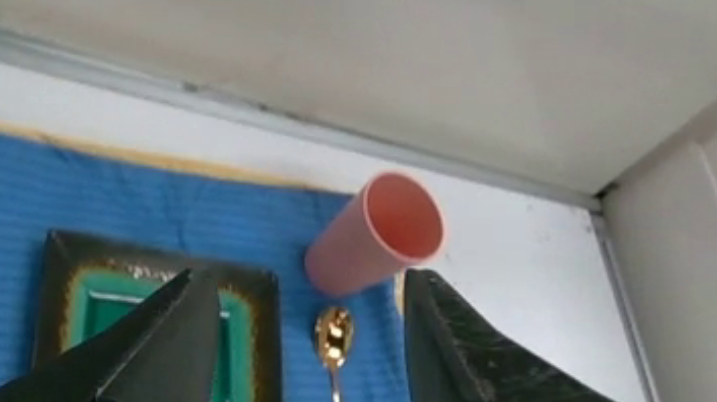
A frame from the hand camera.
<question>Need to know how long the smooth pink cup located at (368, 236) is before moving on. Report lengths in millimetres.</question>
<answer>roughly 140 millimetres</answer>
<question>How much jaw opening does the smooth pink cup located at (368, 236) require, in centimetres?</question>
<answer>roughly 7.2 centimetres</answer>
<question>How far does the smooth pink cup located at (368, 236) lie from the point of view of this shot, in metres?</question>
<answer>roughly 0.675 metres</answer>
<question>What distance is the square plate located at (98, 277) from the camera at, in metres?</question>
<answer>roughly 0.642 metres</answer>
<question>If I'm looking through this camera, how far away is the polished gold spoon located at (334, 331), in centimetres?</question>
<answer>roughly 73.6 centimetres</answer>
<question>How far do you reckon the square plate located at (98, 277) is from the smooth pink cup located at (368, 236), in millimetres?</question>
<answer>roughly 224 millimetres</answer>
